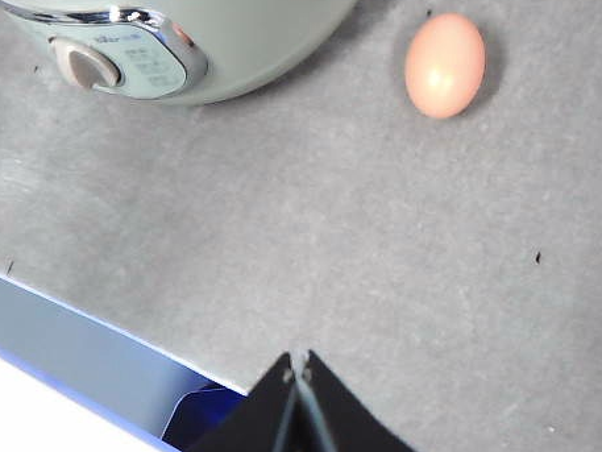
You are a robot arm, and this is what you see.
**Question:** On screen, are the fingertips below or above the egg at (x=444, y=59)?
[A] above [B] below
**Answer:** [B] below

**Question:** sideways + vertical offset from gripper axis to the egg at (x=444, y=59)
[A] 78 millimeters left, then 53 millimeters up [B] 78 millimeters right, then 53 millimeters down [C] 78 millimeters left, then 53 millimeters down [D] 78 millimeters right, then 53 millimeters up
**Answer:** [D] 78 millimeters right, then 53 millimeters up

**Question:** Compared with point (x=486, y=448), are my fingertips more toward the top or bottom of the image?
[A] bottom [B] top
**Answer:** [B] top

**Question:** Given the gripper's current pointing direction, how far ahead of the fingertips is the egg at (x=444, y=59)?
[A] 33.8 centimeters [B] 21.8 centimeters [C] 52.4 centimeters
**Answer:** [B] 21.8 centimeters

